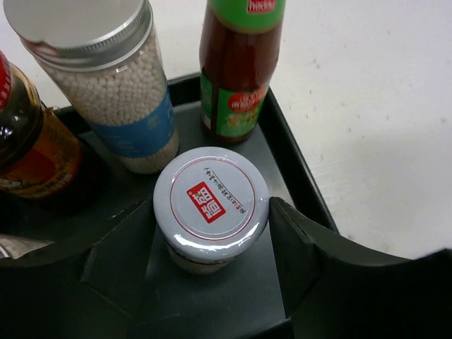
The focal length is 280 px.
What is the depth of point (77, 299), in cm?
6.9
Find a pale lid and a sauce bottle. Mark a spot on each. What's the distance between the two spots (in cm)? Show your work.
Pale lid: at (210, 193), depth ≈ 13.6 cm
Sauce bottle: at (241, 39), depth ≈ 14.5 cm
Difference in the image plane ≈ 8.3 cm
Depth difference = 14.5 - 13.6 = 0.9 cm
Straight-line distance = √(difference in the image plane² + depth difference²) = √(8.3² + 0.9²) = 8.3 cm
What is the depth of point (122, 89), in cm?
13.4
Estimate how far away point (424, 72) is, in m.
0.304
